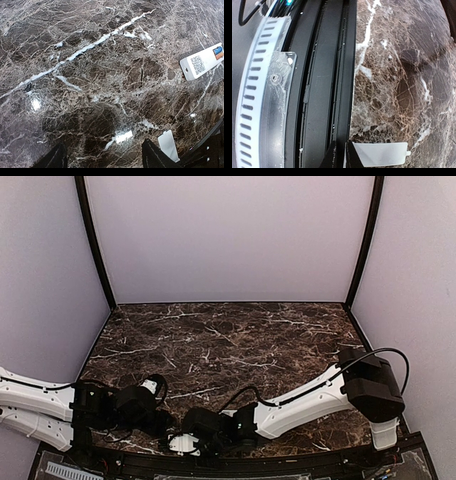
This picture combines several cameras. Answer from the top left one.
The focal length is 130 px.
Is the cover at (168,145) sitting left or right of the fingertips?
right
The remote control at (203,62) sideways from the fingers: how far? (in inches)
right: 6.3
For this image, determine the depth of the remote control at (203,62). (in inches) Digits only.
6.2
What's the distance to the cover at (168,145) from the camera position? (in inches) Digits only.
5.7
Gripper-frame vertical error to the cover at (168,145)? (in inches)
down: 2.2
